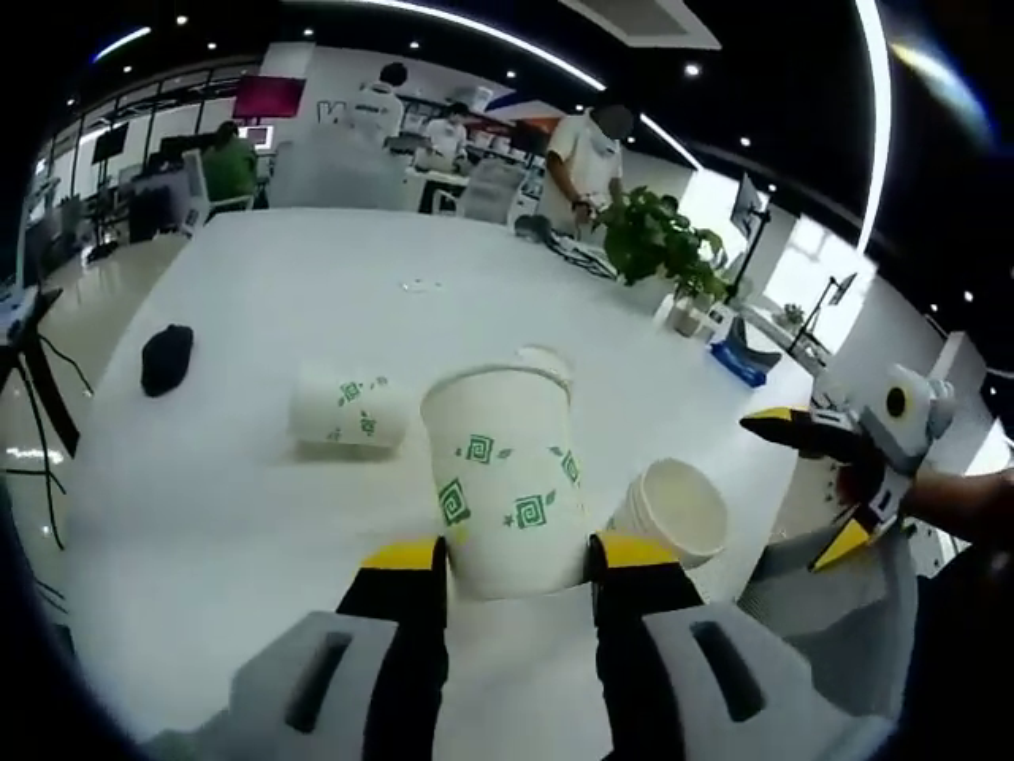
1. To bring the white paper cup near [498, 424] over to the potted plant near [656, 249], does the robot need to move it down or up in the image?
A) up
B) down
A) up
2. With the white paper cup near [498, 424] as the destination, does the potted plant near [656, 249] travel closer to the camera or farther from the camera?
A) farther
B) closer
B) closer
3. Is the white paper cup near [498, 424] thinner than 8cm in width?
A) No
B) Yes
B) Yes
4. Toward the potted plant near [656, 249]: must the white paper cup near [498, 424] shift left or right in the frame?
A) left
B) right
B) right
